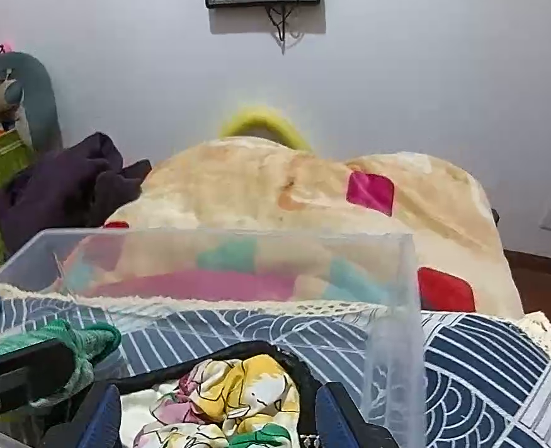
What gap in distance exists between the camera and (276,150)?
0.765 meters

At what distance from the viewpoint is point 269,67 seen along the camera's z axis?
4.468 ft

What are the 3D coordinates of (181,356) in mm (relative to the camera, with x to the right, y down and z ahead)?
(-59, 83, 232)

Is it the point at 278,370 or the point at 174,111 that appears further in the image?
the point at 174,111

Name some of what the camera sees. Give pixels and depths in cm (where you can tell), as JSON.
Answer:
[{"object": "folded colourful blanket", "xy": [322, 193], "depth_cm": 65.3}, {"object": "clear plastic box", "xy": [397, 319]}, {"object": "floral scrunchie", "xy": [221, 439], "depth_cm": 11.2}, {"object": "black strap", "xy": [290, 370], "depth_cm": 15.9}, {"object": "green knit cloth", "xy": [82, 341]}]

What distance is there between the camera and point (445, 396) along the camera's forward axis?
0.590 feet

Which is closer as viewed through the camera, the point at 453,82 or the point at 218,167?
the point at 218,167

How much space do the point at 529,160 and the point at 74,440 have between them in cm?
168.3

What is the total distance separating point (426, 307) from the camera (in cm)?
44.7

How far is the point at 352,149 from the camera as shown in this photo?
1458 millimetres

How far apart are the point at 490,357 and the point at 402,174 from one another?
536mm

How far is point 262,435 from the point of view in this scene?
113 millimetres

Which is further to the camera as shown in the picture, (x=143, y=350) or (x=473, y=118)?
(x=473, y=118)

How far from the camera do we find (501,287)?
51.4 cm

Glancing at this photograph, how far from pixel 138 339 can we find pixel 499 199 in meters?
1.569

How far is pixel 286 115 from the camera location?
1437 millimetres

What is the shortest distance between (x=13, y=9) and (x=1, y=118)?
0.545m

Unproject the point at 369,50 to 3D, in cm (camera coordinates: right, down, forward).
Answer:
(35.0, -62.5, 127.4)
